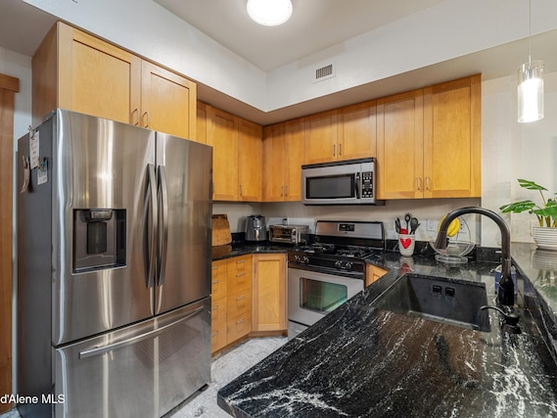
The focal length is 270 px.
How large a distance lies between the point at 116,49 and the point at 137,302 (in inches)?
60.7

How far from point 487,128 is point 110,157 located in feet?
8.63

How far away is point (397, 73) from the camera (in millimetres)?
2038

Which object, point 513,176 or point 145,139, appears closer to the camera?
point 145,139

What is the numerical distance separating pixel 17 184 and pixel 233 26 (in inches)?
73.0

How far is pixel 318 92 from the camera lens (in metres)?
2.43

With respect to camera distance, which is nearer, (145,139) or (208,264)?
(145,139)

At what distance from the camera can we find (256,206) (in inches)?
142

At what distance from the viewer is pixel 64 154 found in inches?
50.5

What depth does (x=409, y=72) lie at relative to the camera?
2021 millimetres

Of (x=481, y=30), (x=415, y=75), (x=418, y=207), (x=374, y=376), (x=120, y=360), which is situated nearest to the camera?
(x=374, y=376)

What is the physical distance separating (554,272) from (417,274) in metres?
0.62

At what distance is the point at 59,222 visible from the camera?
1279mm

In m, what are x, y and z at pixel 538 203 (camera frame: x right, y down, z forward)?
(1.92, -0.04, 2.03)

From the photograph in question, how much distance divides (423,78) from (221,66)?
1.63 metres

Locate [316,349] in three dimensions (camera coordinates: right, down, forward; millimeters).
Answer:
(106, 391, 762)

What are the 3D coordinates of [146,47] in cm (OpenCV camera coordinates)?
(-88, -107, 182)

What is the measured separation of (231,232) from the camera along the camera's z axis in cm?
325

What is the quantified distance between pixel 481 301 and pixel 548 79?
5.91 feet

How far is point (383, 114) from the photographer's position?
8.07ft

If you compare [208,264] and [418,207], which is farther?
[418,207]

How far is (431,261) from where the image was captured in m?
2.12

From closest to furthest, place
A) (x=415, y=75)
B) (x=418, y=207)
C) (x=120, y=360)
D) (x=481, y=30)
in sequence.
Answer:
(x=120, y=360) < (x=481, y=30) < (x=415, y=75) < (x=418, y=207)
